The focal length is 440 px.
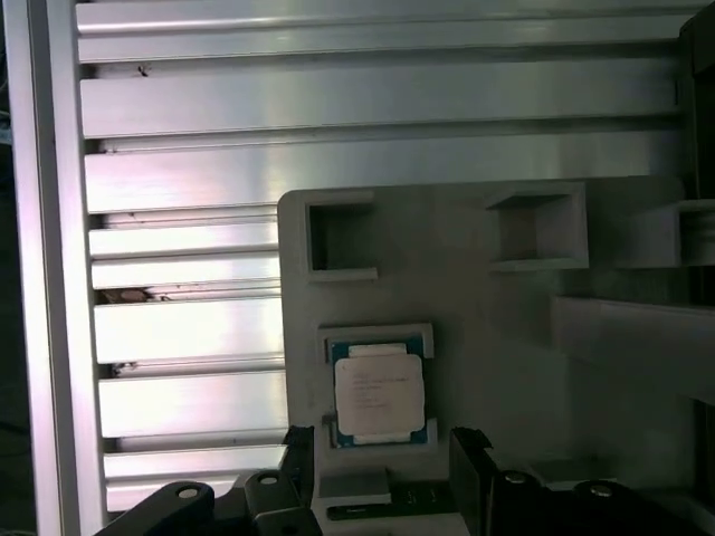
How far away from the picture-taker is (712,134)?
0.220 m

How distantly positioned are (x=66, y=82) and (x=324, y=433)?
227 millimetres

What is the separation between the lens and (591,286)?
233 millimetres

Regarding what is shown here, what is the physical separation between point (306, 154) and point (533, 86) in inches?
5.02

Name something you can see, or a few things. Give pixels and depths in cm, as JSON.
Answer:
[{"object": "cpu", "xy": [380, 392], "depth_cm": 21.6}]

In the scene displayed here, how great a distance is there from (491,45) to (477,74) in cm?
1.8

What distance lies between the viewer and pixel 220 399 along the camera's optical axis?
23.5cm

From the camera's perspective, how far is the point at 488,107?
23.6cm

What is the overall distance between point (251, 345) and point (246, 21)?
0.565 feet

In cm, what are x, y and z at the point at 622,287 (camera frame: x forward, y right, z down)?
(23.3, 14.1, 0.7)

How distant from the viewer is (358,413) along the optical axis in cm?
21.6

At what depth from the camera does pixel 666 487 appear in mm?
235

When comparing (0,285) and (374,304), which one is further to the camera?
(0,285)

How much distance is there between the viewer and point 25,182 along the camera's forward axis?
0.751 feet

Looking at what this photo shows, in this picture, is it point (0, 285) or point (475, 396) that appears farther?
point (0, 285)

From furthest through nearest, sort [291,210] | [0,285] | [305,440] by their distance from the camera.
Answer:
[0,285] → [291,210] → [305,440]

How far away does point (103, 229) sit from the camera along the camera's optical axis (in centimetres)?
23.4

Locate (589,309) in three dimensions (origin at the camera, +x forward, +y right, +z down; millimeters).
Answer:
(200, 106, 17)
